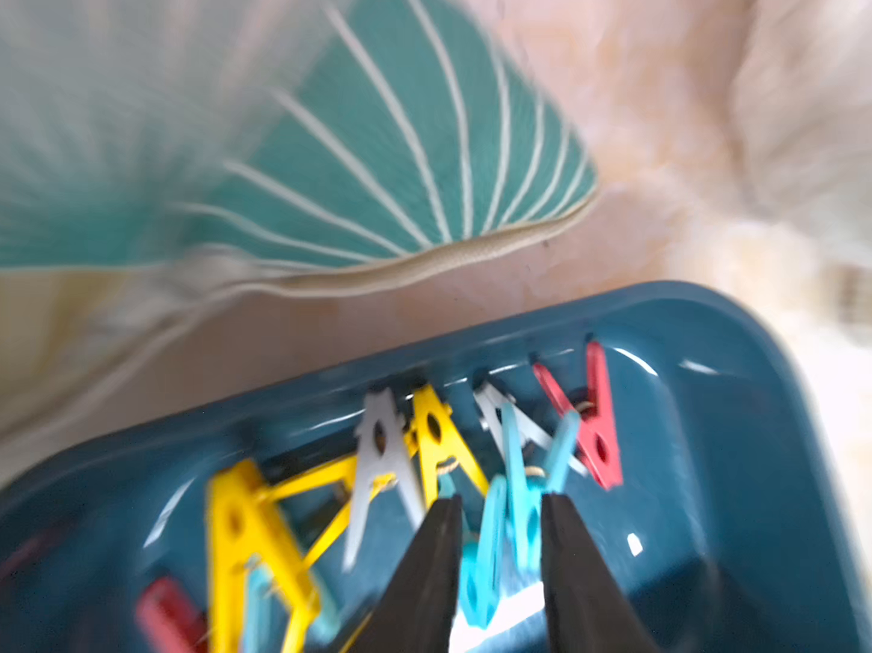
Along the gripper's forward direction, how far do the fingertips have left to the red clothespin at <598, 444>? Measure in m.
About 0.068 m.

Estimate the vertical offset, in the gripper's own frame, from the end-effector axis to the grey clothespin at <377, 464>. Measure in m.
Down: 0.030 m.

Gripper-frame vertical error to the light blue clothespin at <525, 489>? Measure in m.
Down: 0.045 m.

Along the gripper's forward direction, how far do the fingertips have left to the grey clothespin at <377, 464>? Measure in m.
About 0.040 m.

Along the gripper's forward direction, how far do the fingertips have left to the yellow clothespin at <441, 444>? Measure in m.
About 0.055 m.

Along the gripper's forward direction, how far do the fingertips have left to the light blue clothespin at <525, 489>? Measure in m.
About 0.043 m.

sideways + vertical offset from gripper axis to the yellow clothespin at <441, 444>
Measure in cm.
Left: 2.2 cm; down: 3.6 cm.

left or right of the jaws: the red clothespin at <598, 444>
Right.

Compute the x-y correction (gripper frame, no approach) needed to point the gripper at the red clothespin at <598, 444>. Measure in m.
Right: 0.045 m; down: 0.050 m.

